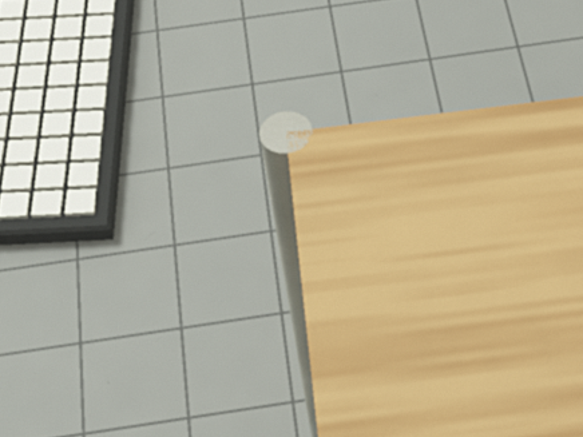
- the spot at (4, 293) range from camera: 86 cm
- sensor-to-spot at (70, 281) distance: 86 cm
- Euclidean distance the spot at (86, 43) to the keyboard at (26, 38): 4 cm
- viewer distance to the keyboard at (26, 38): 95 cm
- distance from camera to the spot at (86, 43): 94 cm
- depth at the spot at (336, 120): 91 cm
